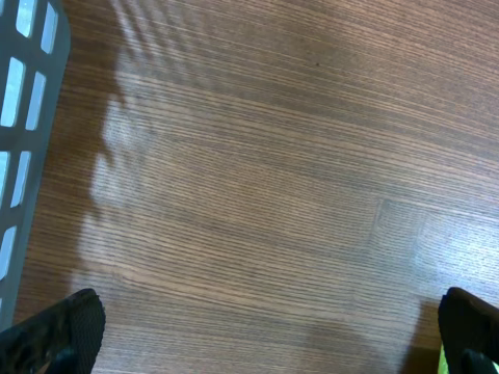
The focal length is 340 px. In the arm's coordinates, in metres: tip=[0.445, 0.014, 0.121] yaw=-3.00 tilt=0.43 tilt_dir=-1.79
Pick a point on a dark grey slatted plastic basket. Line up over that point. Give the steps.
Dark grey slatted plastic basket: pixel (3, 35)
Going straight down, the gripper lands at: (240, 227)
Gap right in the picture ≈ -0.101 m
Gap up in the picture ≈ 0.092 m
Picture right, in the arm's axes = (cos(yaw), sin(yaw)) = (cos(-3.00), sin(-3.00)) = (-0.990, -0.141)
Picture up, in the arm's axes = (-sin(yaw), cos(yaw)) = (0.141, -0.990)
Move = gap right × picture right + gap up × picture up = -0.101 × (-0.990, -0.141) + 0.092 × (0.141, -0.990) = (0.113, -0.077) m
Goal = tip + move = (0.445, 0.014) + (0.113, -0.077) = (0.558, -0.063) m
Distance to move = √(0.113² + (-0.077)²) = 0.137 m
Lined up before moving (within 0.02 m)? 0.137 ≥ 0.02, so no
